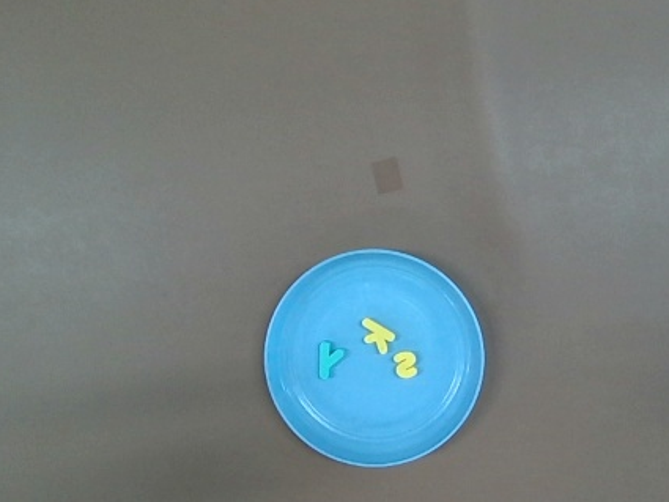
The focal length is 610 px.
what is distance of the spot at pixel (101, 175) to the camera roughly 596mm
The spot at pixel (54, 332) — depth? roughly 600mm
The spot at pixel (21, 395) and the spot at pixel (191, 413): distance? roughly 166mm
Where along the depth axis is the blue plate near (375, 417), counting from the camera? roughly 559mm
